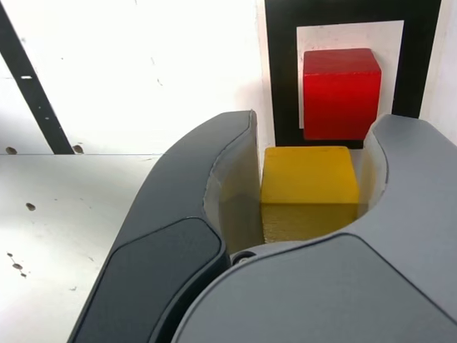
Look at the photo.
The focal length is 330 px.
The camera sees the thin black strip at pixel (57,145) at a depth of 27 centimetres.
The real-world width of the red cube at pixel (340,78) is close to 4 centimetres.
